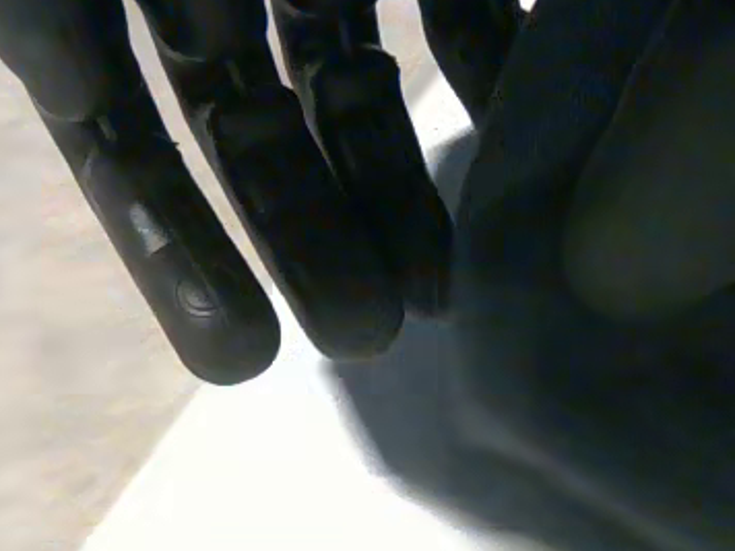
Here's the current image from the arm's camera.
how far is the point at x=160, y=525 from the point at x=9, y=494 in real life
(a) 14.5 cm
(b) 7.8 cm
(a)
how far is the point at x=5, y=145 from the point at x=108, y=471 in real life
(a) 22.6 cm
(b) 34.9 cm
(a)
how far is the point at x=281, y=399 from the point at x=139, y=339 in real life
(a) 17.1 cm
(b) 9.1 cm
(a)
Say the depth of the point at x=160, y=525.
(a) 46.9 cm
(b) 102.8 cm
(a)
